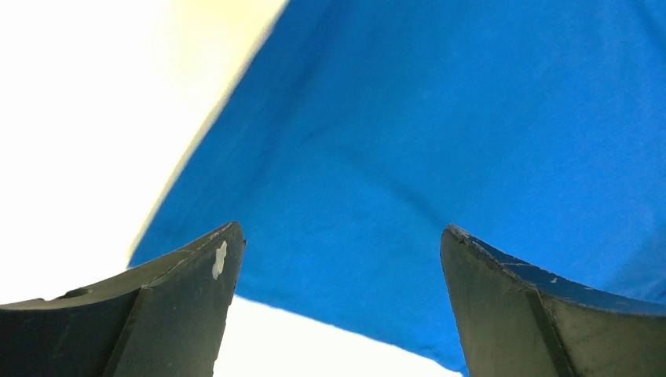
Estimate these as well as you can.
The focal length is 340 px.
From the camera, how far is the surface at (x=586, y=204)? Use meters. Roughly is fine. 0.34
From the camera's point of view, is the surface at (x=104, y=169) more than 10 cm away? Yes.
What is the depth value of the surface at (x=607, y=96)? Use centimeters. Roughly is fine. 29
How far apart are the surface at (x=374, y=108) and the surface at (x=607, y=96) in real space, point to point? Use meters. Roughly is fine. 0.21
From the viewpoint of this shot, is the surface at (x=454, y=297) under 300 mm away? Yes.
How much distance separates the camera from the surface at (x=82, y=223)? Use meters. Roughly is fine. 0.20
